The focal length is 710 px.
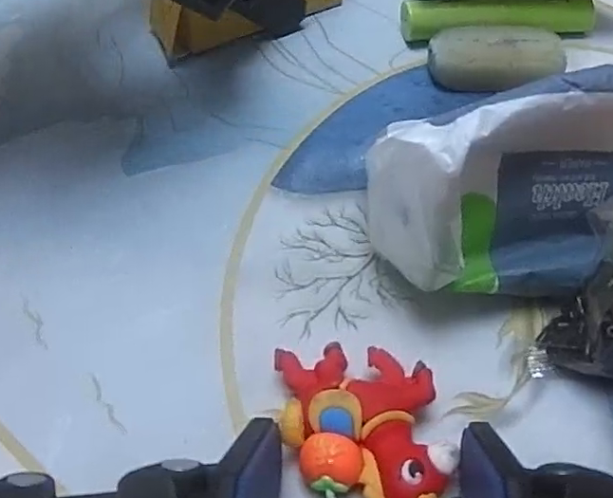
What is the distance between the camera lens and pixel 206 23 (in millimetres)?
263

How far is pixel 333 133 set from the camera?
0.245m

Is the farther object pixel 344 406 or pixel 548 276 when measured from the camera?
pixel 548 276

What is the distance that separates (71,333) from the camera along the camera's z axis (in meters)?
0.201

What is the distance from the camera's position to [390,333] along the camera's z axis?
196 mm

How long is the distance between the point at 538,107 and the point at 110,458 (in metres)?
0.140

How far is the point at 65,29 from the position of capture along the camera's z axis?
0.296m

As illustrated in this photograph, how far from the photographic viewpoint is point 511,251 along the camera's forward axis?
7.27 inches

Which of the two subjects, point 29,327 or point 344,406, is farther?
point 29,327

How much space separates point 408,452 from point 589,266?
0.236 feet

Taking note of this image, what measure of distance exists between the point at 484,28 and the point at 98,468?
20.3cm

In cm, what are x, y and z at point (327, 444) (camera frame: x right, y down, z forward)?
(0.4, 4.4, 15.6)

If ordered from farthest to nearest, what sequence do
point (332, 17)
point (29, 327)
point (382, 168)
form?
point (332, 17), point (29, 327), point (382, 168)

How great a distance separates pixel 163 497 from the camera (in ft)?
0.288

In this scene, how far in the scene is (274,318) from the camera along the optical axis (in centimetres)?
20.1

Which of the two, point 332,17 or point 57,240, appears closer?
point 57,240

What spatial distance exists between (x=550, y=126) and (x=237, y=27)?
0.501ft

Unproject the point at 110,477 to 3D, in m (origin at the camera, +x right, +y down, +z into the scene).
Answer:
(-0.052, 0.059, 0.174)

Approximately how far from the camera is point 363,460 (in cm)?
15.7

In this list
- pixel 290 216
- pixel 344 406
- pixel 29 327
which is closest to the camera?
pixel 344 406

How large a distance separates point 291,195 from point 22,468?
0.118 m

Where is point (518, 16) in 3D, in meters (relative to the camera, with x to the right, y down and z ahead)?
(0.083, -0.094, 0.263)

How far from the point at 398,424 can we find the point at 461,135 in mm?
67
